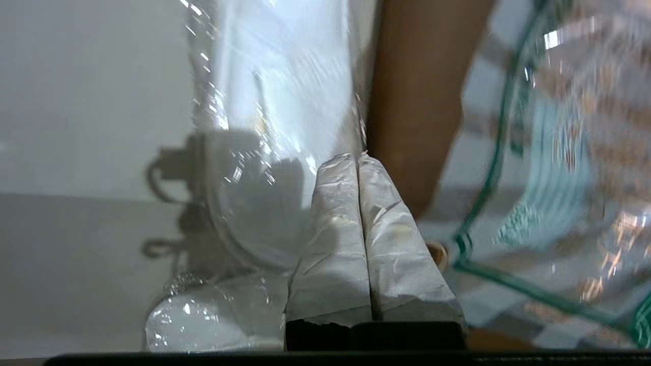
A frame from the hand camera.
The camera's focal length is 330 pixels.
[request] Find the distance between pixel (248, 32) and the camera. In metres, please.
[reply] 0.222 m or so.
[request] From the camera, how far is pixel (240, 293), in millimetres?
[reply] The camera is 456 mm from pixel (240, 293).
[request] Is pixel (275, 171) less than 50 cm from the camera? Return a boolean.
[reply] true
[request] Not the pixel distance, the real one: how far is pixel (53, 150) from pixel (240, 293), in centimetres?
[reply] My estimate is 29.6 cm.
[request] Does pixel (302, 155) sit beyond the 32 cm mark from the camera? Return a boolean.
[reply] false
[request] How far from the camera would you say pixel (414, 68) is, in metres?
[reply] It's 0.256 m away.
